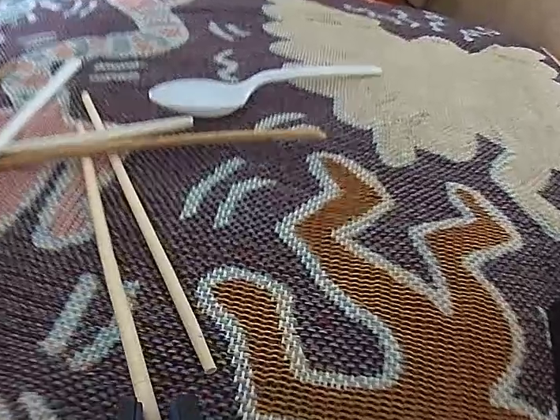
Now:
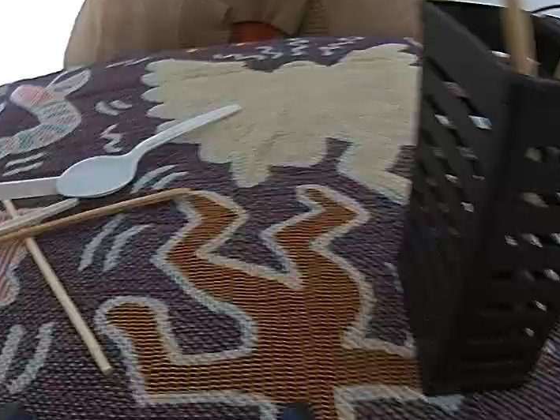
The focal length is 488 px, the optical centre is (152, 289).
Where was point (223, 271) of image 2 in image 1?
[364, 267]
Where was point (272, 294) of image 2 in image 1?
[420, 314]
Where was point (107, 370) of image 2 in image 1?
[208, 368]
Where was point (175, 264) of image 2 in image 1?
[306, 241]
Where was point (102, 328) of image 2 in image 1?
[206, 306]
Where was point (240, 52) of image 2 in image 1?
[373, 9]
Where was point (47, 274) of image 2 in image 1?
[138, 213]
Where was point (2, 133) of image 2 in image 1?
[92, 32]
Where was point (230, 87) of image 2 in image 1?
[365, 43]
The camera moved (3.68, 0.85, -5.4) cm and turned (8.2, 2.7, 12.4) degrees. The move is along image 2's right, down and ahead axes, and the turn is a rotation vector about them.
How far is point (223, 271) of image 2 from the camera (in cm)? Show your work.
Match in image 1: (364, 267)
Lens distortion: too large to triangulate
Estimated depth ≈ 22.8 cm
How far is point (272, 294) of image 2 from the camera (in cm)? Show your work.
Match in image 1: (420, 314)
Lens distortion: too large to triangulate
Estimated depth ≈ 21.1 cm
